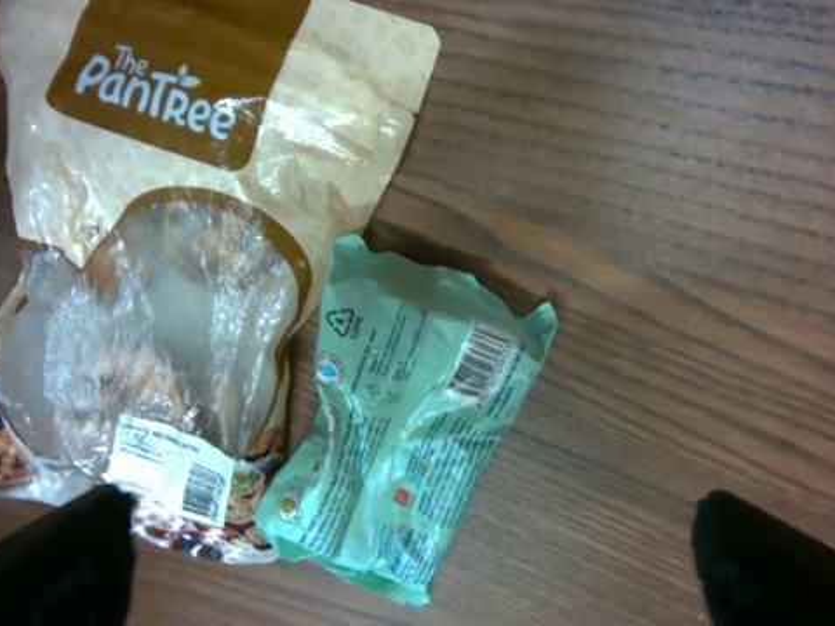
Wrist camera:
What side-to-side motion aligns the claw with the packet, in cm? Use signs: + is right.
-0.7
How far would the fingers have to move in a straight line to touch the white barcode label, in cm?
15.7
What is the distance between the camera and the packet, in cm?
19.4
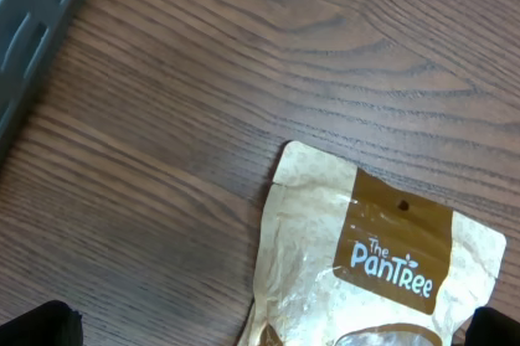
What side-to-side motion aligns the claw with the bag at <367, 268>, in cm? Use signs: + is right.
5.4
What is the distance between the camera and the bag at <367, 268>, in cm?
21.4
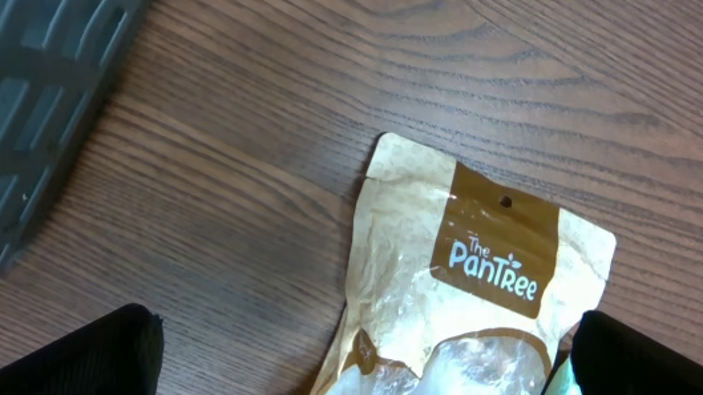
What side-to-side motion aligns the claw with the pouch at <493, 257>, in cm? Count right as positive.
6.8
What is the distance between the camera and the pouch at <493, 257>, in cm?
21.8
